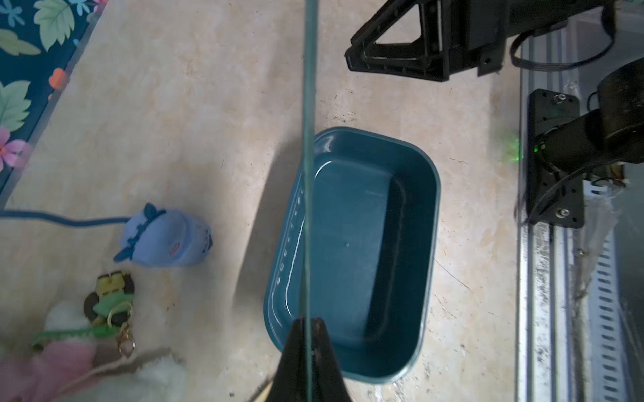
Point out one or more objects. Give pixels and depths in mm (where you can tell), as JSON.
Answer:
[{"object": "envelope", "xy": [307, 139]}, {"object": "box", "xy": [366, 244], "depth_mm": 308}, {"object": "keyring", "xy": [111, 296]}, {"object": "small light-blue toy", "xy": [163, 237], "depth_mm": 217}]

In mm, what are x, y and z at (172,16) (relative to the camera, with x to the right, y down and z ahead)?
(-243, -304, 393)

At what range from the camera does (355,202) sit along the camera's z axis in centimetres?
32.0

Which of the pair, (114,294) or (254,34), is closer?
(114,294)

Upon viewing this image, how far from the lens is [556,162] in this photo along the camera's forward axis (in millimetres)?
324

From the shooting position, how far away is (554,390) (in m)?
0.278

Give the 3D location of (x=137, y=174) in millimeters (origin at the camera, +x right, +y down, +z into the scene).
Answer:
(-251, -38, 324)

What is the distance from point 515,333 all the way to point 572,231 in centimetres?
16.4

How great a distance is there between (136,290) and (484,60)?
415 mm

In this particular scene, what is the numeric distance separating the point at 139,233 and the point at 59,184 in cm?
23.6

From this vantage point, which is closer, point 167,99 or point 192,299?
point 192,299

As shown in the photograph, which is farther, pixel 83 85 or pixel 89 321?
pixel 83 85

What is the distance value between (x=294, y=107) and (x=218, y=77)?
0.133m

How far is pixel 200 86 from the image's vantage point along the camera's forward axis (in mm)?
360

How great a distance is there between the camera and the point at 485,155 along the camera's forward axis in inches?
13.63

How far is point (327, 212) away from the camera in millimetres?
316

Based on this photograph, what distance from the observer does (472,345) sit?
0.941ft

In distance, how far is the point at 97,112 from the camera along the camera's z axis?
0.346 metres
